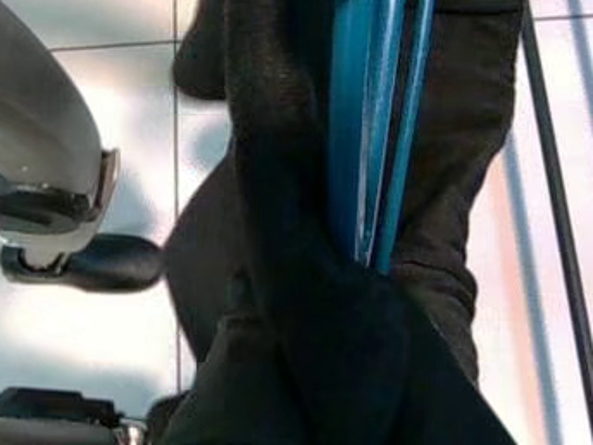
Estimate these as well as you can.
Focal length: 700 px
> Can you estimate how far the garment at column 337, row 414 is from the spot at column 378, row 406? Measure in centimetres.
About 0.4 centimetres.
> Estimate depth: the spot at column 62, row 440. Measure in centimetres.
About 39.4 centimetres.
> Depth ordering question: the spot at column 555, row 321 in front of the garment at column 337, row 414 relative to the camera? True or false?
False.
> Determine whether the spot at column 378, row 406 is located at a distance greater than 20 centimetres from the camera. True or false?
False.
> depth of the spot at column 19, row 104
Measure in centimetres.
About 36.1 centimetres.
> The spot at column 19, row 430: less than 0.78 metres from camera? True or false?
True.
